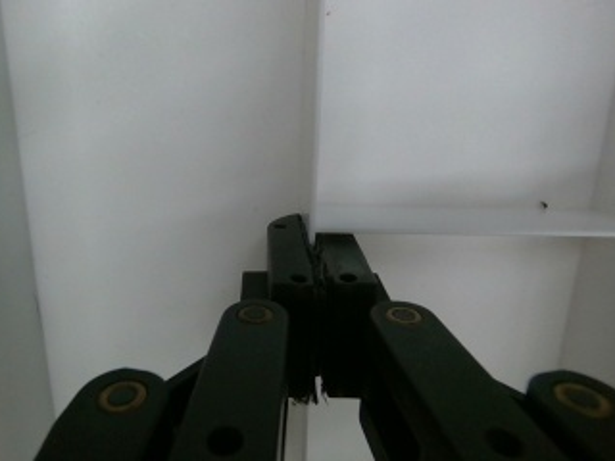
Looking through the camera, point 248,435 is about forty-nine millimetres away.
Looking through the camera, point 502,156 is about one hundred seventy-five millimetres away.
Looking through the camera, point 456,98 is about one hundred sixty-seven millimetres away.
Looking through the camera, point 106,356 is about one hundred eighty millimetres away.
